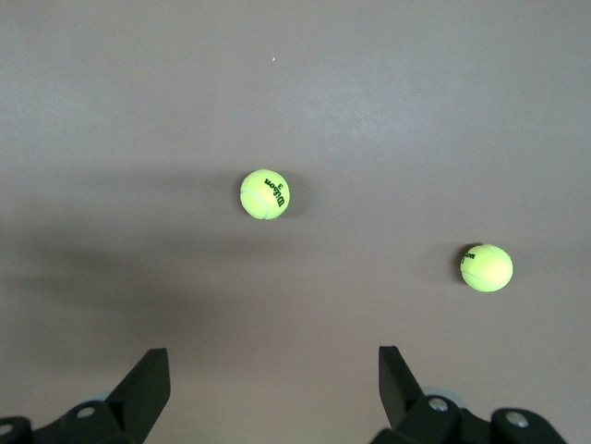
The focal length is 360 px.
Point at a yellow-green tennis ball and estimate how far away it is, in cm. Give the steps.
Location: (263, 190)
Opposite edges: (240, 194), (289, 194)
Size in the image = 289 − 240 = 49 px
Physical size ≈ 6.5 cm
Distance from the camera = focal length × physical size / size in the image = 360 × 6.5 / 49 = 47.8 cm
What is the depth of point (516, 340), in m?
0.583
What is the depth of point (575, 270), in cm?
55.4
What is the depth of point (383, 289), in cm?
56.3
